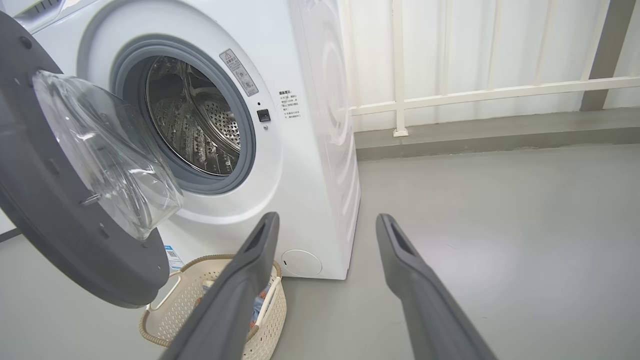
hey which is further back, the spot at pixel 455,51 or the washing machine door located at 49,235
Looks like the spot at pixel 455,51.
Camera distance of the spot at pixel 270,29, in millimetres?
It's roughly 346 millimetres from the lens.
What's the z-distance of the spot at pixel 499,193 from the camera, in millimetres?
It's about 773 millimetres away.
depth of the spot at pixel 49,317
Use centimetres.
That's 69.6 centimetres.
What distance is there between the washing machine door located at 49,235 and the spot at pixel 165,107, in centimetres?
Around 39.2 centimetres.
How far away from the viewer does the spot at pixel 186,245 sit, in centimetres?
About 66.7 centimetres.
